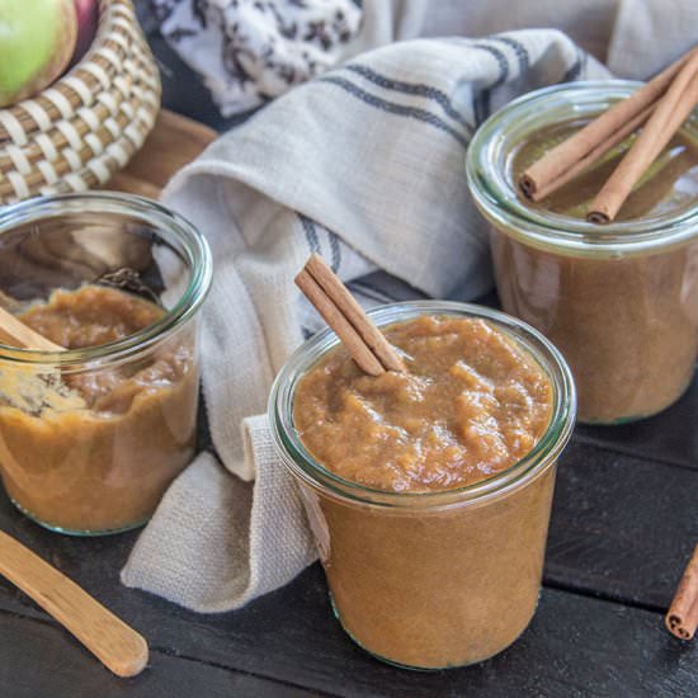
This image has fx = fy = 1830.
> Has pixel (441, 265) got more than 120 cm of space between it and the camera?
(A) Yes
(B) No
B
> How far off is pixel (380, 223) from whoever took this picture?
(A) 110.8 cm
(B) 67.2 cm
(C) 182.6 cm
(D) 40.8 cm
B
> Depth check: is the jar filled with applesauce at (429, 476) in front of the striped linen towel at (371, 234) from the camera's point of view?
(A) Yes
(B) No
A
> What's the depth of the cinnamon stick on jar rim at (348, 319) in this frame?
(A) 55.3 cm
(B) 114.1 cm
A
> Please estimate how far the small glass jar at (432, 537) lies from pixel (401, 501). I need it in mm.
18 mm.
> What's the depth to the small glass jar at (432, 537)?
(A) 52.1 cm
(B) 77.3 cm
A
